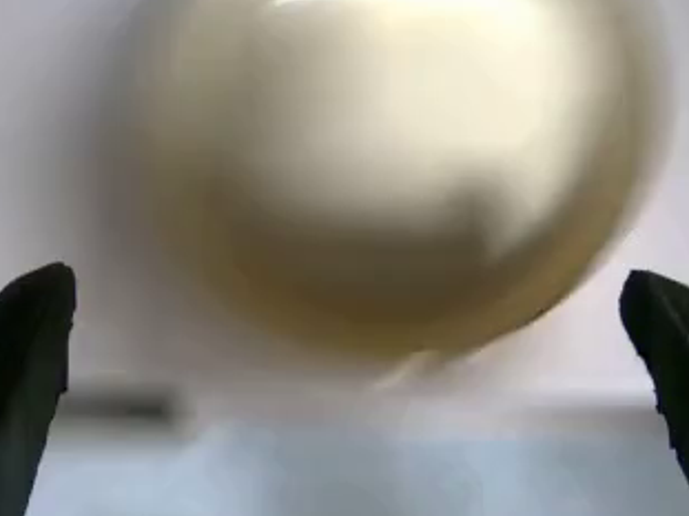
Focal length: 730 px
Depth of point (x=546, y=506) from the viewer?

Maybe 55.9 centimetres.

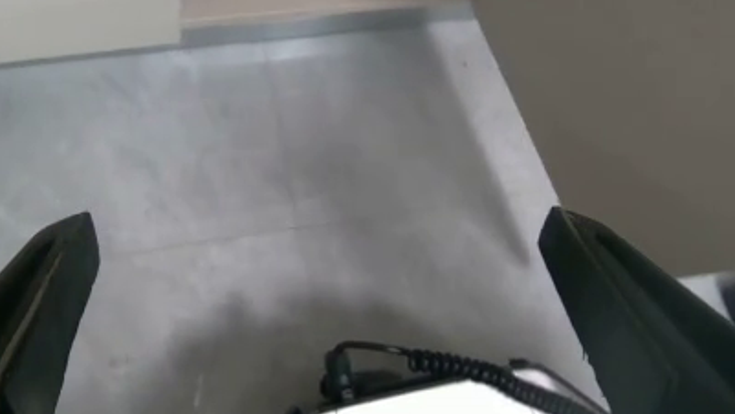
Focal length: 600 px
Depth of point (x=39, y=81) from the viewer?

Maybe 72.3 centimetres.

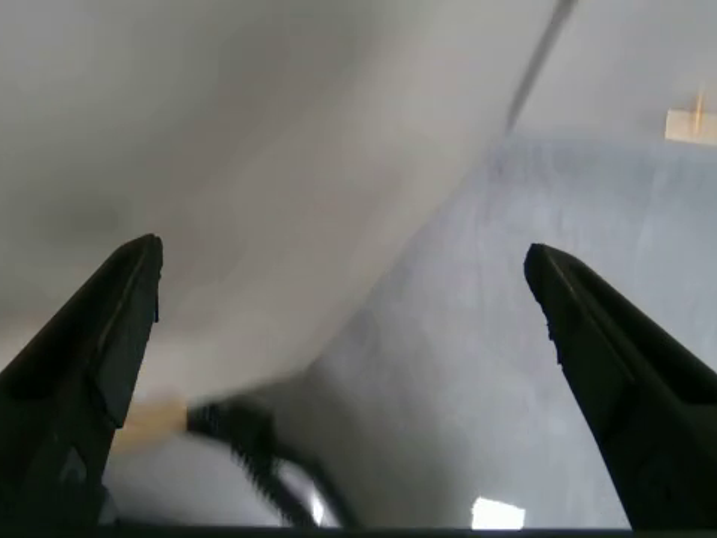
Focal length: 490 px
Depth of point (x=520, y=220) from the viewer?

Maybe 71.4 centimetres.

